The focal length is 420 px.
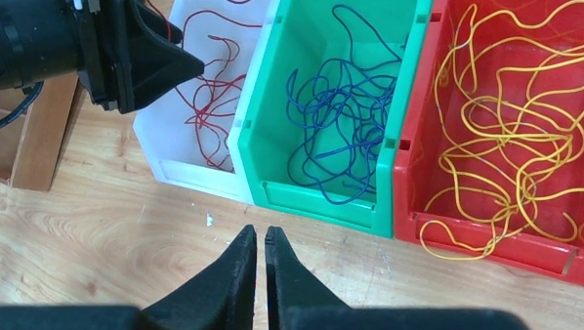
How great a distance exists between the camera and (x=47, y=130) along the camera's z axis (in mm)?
524

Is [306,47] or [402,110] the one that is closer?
[402,110]

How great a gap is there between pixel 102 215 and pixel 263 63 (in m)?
0.286

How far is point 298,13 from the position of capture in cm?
34.8

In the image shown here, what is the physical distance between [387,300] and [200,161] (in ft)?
0.751

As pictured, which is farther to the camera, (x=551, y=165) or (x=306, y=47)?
(x=306, y=47)

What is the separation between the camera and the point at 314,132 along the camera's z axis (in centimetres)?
37.9

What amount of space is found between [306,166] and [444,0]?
170 mm

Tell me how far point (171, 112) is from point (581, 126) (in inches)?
13.20

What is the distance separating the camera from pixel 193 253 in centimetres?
41.3

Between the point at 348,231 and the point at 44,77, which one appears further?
the point at 348,231

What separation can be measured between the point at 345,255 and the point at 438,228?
3.62 inches

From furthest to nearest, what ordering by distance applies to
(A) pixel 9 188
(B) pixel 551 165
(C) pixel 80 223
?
(A) pixel 9 188 > (C) pixel 80 223 > (B) pixel 551 165

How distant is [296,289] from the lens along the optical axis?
0.087 m

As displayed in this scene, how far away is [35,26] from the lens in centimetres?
25.9

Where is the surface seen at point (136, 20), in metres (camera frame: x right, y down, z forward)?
(-0.104, -0.096, 0.280)

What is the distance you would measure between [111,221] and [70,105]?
192 mm

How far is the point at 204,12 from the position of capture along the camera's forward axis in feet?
1.334

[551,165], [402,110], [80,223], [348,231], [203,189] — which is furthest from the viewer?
[80,223]

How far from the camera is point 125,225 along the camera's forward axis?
464 mm

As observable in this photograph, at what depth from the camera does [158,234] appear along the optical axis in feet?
1.437

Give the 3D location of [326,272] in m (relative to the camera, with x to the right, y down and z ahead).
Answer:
(0.029, 0.090, 0.349)

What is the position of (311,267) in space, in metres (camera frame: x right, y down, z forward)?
(0.016, 0.087, 0.356)
